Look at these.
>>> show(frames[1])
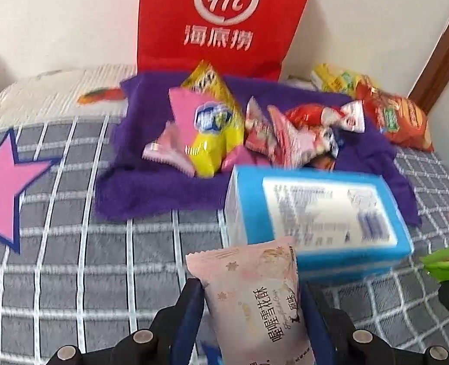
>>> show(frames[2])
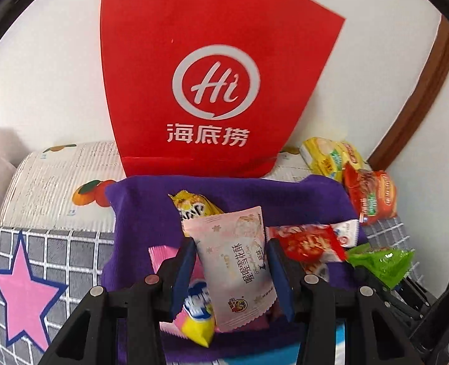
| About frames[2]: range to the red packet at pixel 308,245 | 7.3 inches |
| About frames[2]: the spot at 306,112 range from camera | 14.0 inches |
